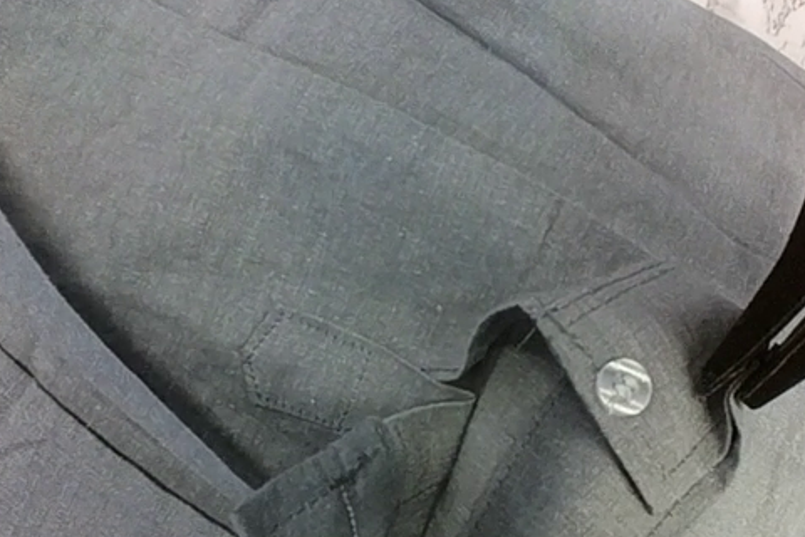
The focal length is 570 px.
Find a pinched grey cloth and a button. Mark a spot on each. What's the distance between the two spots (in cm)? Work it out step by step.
Pinched grey cloth: at (314, 182), depth ≈ 16.0 cm
Button: at (623, 381), depth ≈ 10.7 cm
Difference across the image ≈ 9.1 cm
Depth difference = 16.0 - 10.7 = 5.3 cm
Straight-line distance = sqrt(difference across the image^2 + depth difference^2) = sqrt(9.1^2 + 5.3^2) = 10.5 cm
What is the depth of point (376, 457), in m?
0.111
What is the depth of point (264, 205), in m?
0.156
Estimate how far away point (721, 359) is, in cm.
10.5
